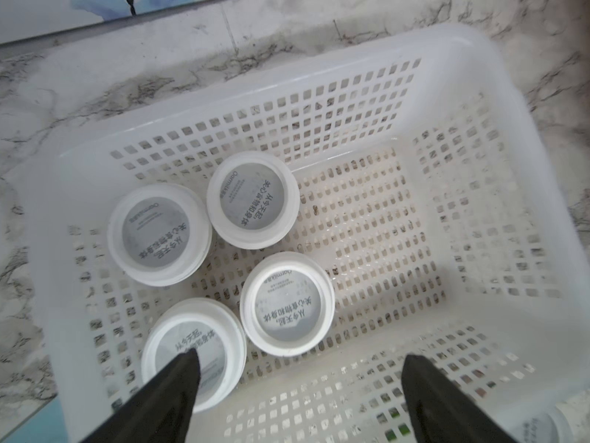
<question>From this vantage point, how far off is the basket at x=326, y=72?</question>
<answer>7.1 inches</answer>
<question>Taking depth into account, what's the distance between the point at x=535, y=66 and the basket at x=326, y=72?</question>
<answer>12.2 inches</answer>
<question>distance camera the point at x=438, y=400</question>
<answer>2.7 inches</answer>
